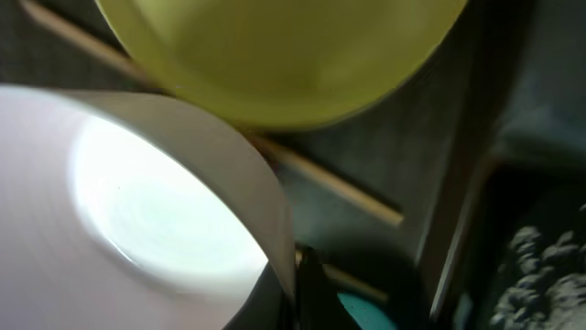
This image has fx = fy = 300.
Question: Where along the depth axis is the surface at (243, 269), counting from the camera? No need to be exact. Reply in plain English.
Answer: The camera is 13 centimeters from the surface at (243, 269).

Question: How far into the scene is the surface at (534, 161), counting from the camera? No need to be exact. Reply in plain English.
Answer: Roughly 16 centimeters from the viewpoint.

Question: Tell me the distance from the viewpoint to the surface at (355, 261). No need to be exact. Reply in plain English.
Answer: Around 19 centimeters.

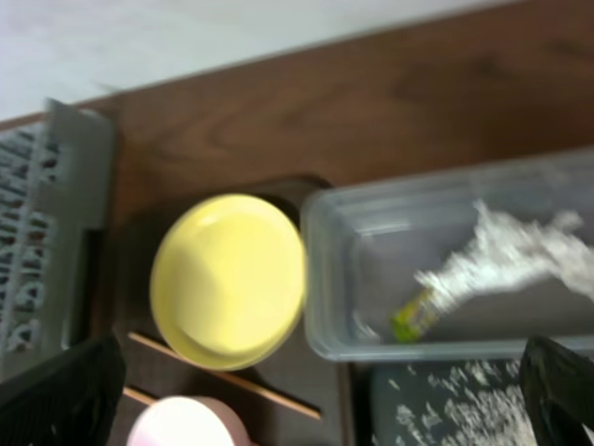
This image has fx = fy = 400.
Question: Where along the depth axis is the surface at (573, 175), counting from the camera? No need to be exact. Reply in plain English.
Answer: The camera is 31 centimeters from the surface at (573, 175).

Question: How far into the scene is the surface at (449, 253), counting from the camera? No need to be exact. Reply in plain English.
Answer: Roughly 38 centimeters from the viewpoint.

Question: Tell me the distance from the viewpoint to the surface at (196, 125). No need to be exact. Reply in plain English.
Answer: Around 54 centimeters.

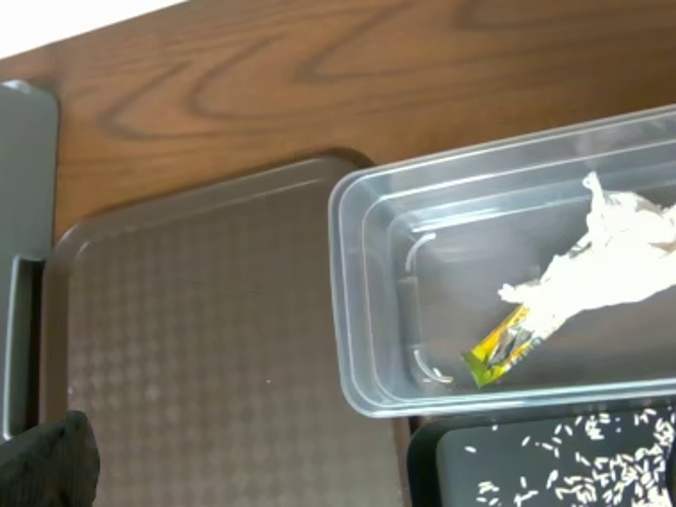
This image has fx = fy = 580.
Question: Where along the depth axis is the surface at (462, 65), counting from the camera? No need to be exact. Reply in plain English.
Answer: The camera is 42 centimeters from the surface at (462, 65).

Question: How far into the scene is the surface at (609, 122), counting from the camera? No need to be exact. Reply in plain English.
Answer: Roughly 30 centimeters from the viewpoint.

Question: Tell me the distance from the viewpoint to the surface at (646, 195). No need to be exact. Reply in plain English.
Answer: Around 35 centimeters.

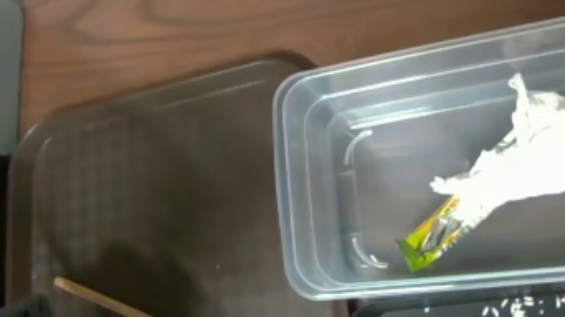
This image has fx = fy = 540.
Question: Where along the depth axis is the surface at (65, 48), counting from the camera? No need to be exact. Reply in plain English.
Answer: The camera is 53 centimeters from the surface at (65, 48).

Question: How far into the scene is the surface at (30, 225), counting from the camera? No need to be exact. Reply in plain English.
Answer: Roughly 50 centimeters from the viewpoint.

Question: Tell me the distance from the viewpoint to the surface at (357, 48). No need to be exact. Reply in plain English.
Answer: Around 42 centimeters.

